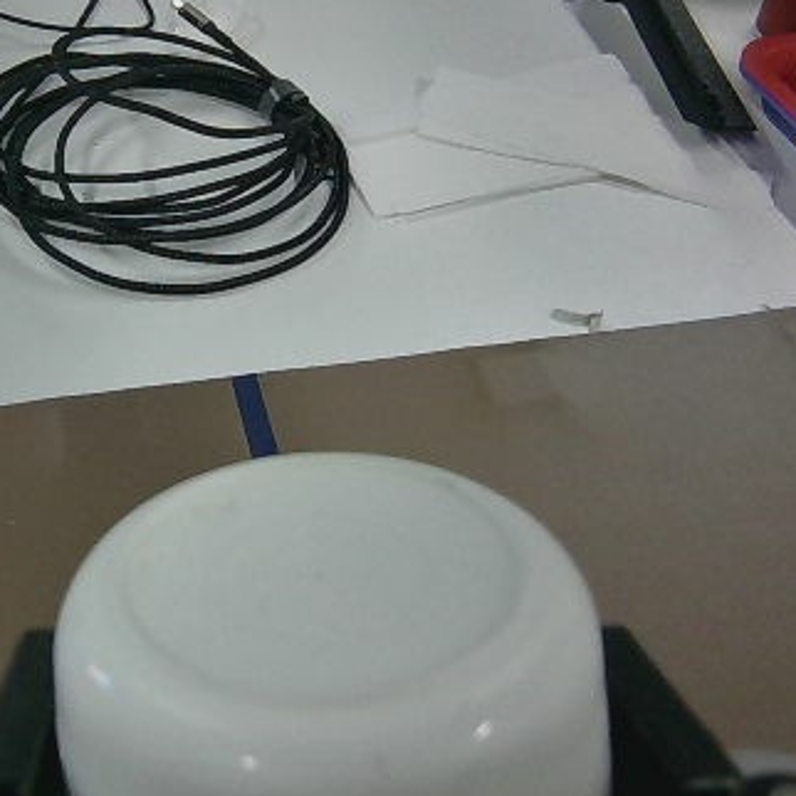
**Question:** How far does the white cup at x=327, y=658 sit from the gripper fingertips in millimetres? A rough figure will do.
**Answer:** 53

